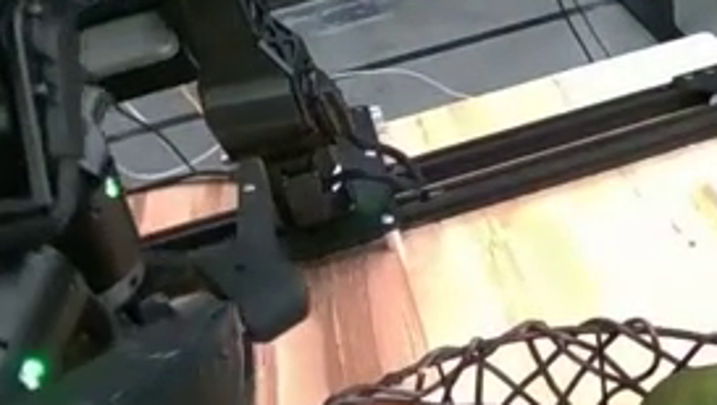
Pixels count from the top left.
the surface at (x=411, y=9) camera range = 3553 mm.
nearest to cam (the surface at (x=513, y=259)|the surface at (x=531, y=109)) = The surface at (x=513, y=259).
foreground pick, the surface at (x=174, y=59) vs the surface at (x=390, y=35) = The surface at (x=174, y=59).
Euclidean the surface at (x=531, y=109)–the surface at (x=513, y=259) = 217 mm.
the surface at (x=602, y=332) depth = 365 mm.
